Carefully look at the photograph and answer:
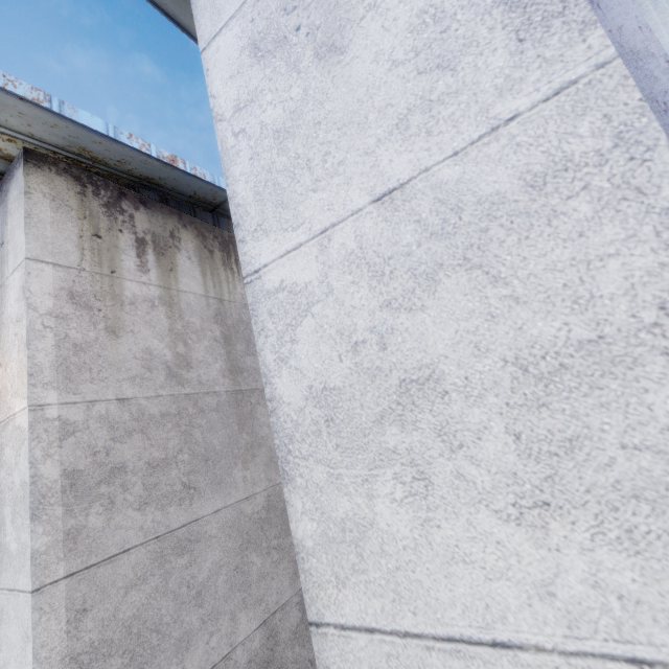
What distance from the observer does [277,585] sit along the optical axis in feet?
13.6

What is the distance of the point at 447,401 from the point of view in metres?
1.01

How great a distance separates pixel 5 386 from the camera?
309cm

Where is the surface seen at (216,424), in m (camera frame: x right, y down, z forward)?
(-1.48, 1.14, 4.20)

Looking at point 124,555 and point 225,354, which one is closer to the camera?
point 124,555

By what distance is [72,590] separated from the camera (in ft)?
8.62

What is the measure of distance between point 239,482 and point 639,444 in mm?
4233

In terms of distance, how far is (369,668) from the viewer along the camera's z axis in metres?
1.07

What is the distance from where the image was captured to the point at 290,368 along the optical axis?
4.39 ft

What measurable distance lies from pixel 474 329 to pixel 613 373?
1.10 feet

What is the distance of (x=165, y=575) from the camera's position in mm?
3189

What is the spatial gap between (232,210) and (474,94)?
42.9 inches

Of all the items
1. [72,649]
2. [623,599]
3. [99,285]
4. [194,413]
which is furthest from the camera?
[194,413]

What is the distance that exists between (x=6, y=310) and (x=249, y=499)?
3.28 meters

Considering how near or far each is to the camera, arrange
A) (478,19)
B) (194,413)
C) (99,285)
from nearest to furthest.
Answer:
1. (478,19)
2. (99,285)
3. (194,413)

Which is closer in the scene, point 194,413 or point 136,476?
point 136,476

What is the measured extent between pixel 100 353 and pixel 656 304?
13.3 ft

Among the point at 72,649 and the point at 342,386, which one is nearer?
the point at 342,386

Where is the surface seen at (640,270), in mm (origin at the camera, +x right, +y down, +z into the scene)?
(730, -153, 798)

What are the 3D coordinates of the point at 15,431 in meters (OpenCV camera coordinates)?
(-2.74, 0.83, 2.87)

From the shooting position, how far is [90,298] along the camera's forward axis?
3455 mm

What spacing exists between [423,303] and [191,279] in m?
4.28

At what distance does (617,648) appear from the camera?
2.51 ft
